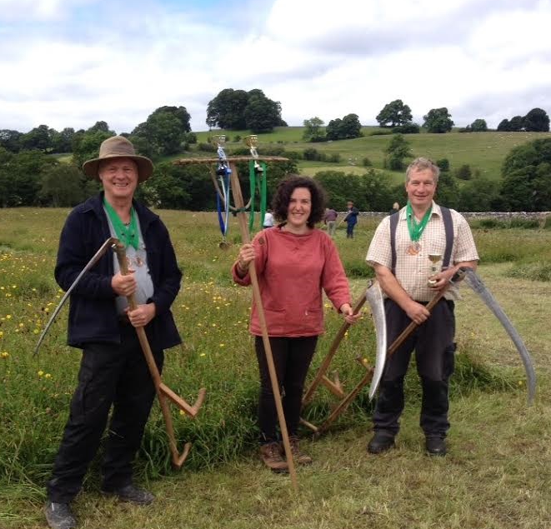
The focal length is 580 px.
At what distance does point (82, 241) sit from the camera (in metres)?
3.13

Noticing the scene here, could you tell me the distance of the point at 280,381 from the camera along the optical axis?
392cm

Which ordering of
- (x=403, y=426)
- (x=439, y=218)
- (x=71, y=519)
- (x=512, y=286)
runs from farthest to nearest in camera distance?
1. (x=512, y=286)
2. (x=403, y=426)
3. (x=439, y=218)
4. (x=71, y=519)

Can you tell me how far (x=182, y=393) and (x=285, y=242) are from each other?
1421 mm

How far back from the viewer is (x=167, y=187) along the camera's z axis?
161 ft

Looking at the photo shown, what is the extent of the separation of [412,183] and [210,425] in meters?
2.15

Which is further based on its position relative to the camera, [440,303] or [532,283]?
[532,283]

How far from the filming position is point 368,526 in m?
3.24

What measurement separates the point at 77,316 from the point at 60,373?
129 centimetres

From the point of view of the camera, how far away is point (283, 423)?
12.1 feet

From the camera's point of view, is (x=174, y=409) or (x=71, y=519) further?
(x=174, y=409)

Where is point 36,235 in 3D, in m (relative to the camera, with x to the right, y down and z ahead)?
(-7.66, -0.94, 18.71)

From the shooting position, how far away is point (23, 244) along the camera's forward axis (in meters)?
16.2

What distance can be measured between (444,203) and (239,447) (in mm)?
58917

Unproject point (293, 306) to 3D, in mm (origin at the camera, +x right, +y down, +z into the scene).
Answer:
(113, 273, 3736)

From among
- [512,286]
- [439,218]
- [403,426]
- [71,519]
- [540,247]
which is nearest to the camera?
[71,519]

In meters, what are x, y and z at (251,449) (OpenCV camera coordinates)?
(-0.18, 1.35, 4.25)

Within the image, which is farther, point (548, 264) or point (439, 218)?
point (548, 264)

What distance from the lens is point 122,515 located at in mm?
3315

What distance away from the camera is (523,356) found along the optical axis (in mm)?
3620

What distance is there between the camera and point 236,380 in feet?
14.8

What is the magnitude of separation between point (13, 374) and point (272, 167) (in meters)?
13.1

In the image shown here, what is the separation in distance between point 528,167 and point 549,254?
54098 millimetres
